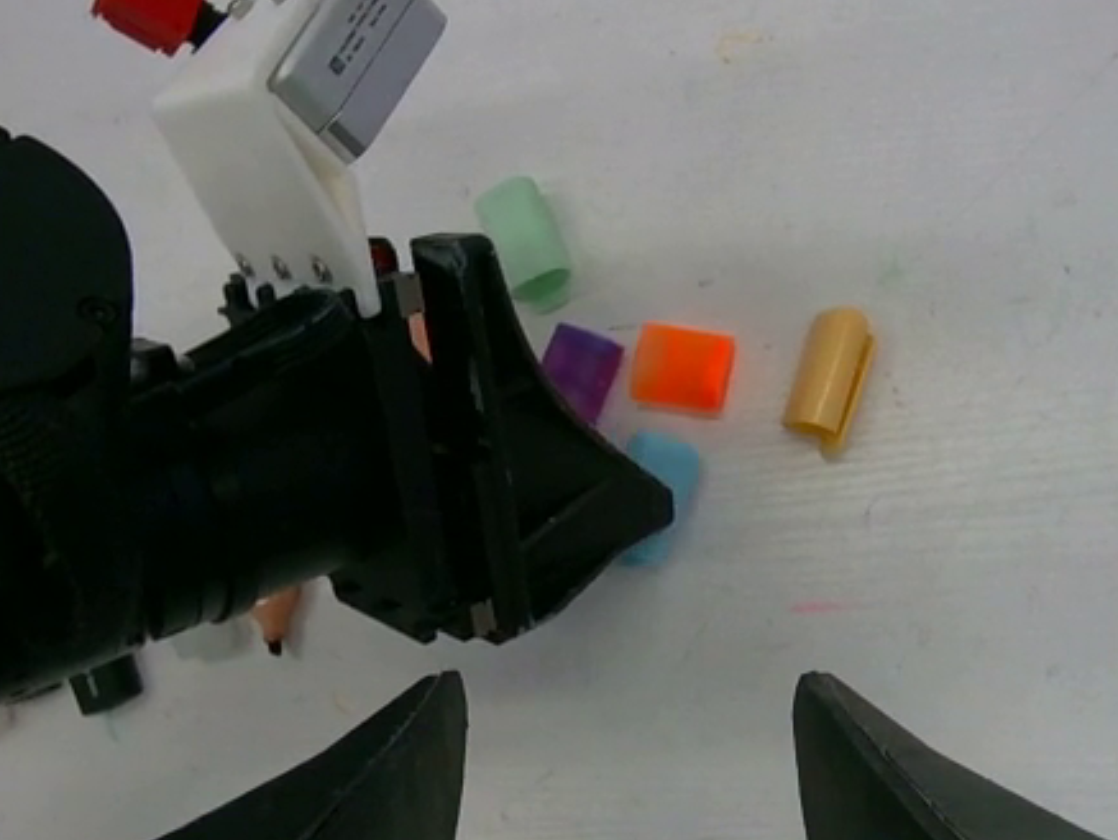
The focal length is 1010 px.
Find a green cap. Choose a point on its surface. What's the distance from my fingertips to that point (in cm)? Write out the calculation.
Where the fingertips would meet: at (627, 662), depth ≈ 14.9 cm
Green cap: at (518, 218), depth ≈ 34.9 cm
Forward = object depth - fingertip depth = 34.9 - 14.9 = 20.0 cm
Right of the fingertips ≈ -4.0 cm
Down from the fingertips ≈ -12.9 cm
Distance = √(forward² + right² + down²) = √(20.0² + (-4.0)² + (-12.9)²) = 24.1 cm
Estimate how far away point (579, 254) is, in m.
0.360
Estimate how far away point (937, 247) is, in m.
0.330
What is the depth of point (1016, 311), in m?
0.322
